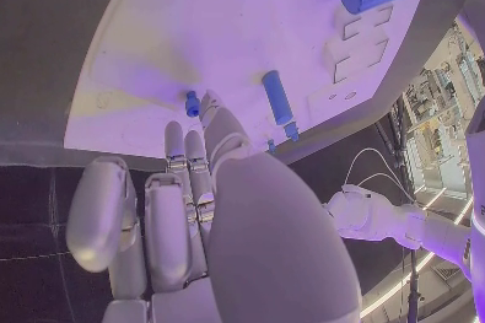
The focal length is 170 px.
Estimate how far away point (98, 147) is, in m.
0.168
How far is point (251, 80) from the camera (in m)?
0.164
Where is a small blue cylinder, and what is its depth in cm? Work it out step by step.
Location: (273, 84)
Edges: (268, 73), (285, 122)
Apparent size = √((285 − 268)² + (122 − 73)²) = 52 px
Real size ≈ 4.3 cm
Depth = focal length × real size ÷ apparent size = 170 × 4.3 ÷ 52 = 14.1 cm
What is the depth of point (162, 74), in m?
0.121
